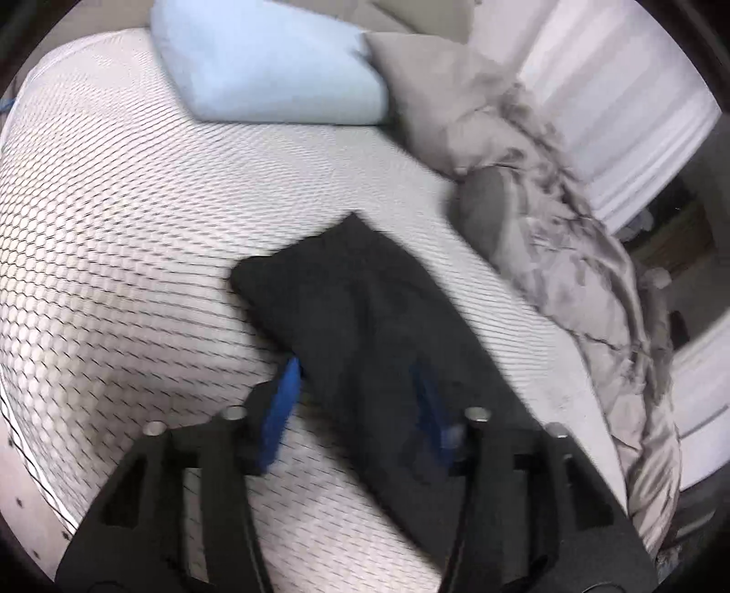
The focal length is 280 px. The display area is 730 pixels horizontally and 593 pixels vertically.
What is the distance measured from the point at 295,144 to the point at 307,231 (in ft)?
0.556

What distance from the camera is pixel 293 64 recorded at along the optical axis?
30.6 cm

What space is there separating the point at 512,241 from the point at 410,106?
1.133ft

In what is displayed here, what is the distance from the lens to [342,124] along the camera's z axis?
47.5cm

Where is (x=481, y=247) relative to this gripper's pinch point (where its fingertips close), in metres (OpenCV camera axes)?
(0.231, -0.116, 0.344)

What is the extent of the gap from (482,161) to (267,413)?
2.171 ft

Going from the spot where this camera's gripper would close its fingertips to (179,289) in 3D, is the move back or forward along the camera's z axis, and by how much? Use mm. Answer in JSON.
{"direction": "forward", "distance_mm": 35}

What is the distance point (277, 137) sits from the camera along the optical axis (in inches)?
13.07

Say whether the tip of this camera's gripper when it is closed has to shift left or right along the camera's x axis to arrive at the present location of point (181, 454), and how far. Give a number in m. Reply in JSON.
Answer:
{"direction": "left", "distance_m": 0.051}

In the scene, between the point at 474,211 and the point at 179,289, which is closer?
the point at 179,289

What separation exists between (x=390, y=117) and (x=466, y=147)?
0.588ft

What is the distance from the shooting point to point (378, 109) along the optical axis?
0.497 m

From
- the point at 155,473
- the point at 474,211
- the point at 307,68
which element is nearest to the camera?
the point at 155,473

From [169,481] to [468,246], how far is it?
1.715 ft

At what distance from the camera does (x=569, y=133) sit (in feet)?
3.613

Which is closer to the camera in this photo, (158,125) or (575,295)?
(158,125)

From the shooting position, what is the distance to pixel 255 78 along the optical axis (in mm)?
268

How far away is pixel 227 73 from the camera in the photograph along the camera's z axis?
0.777 ft

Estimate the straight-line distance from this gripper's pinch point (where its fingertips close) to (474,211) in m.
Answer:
0.440

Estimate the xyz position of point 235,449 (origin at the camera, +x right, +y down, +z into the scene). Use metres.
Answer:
(-0.034, 0.044, 0.065)

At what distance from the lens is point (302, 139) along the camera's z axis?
0.366 meters

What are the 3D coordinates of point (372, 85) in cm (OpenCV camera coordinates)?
(3.4, -40.8, 44.7)

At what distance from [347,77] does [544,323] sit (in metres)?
0.628

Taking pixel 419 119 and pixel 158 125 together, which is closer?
pixel 158 125

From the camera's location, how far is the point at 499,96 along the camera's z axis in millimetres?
542

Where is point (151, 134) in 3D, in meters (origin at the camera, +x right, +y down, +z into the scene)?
(-0.210, -0.163, 0.198)

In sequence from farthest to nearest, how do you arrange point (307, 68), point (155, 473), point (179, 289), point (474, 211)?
point (474, 211)
point (307, 68)
point (179, 289)
point (155, 473)
